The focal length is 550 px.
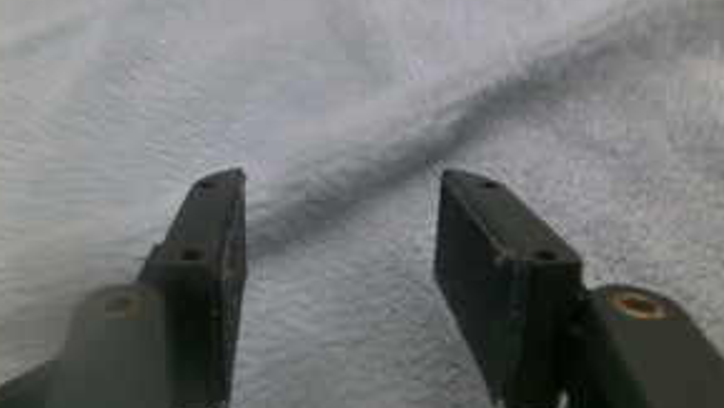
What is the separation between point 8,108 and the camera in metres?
0.197

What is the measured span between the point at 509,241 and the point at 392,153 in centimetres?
9.6

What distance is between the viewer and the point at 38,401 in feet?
0.194

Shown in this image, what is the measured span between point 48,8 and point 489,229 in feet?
0.757

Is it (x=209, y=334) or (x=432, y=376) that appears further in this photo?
(x=432, y=376)

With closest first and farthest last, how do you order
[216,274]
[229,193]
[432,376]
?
[216,274], [229,193], [432,376]

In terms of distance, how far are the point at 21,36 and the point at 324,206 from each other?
0.535ft

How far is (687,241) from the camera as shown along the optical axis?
0.158 metres

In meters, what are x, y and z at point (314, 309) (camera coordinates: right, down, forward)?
(-0.014, 0.029, 0.153)

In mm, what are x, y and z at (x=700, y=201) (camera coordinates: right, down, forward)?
(93, -1, 163)

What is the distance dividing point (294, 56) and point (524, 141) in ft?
0.282

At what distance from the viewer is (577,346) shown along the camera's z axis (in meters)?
0.073

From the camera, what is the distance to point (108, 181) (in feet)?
0.582

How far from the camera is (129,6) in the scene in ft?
0.722

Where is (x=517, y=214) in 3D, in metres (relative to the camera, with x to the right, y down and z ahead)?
(0.024, 0.001, 0.088)

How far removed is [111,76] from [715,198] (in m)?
0.204

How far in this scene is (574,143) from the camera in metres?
0.177

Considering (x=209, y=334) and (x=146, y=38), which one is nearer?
(x=209, y=334)

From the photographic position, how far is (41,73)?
8.05 inches

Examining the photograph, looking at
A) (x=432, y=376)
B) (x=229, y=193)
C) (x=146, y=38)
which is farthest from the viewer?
(x=146, y=38)

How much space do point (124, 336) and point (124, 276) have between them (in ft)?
0.359

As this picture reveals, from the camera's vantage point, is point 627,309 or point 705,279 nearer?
point 627,309

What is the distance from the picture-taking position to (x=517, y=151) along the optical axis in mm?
177
